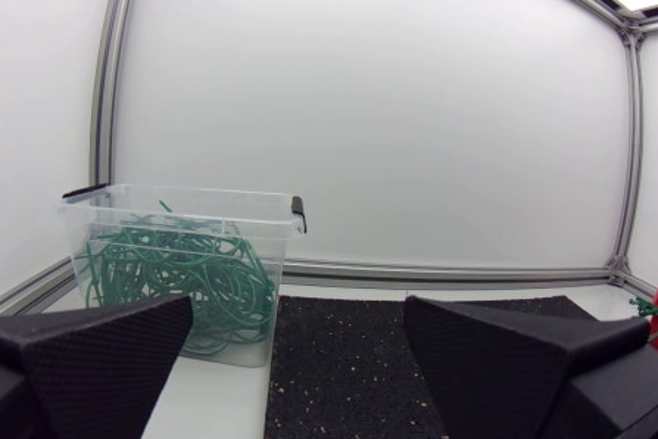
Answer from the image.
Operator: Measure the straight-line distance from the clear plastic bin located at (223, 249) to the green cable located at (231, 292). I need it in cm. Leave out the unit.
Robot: 5
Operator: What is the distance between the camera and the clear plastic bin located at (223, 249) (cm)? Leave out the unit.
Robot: 31
